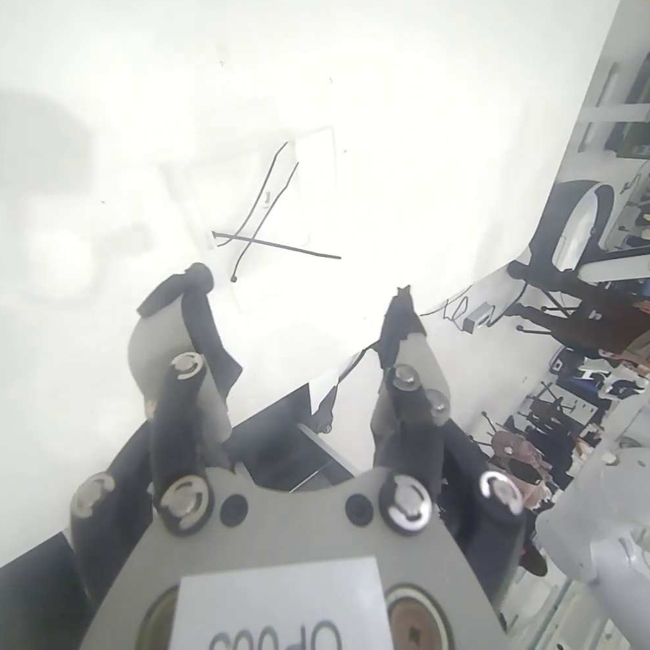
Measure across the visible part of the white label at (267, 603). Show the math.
Real span ≈ 3.2 cm
Endpoints: (177, 603), (384, 603)
Span in the image = 384 - 177 = 207 px
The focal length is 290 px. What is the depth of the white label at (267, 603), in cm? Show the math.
Distance = focal length * real span / span in the image = 290 * 3.2 / 207 = 4.5 cm
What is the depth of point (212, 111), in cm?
17.1
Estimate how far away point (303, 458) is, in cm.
81.7
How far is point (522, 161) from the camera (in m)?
0.395
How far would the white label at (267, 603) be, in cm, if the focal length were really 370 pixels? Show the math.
Distance = focal length * real span / span in the image = 370 * 3.2 / 207 = 5.7 cm
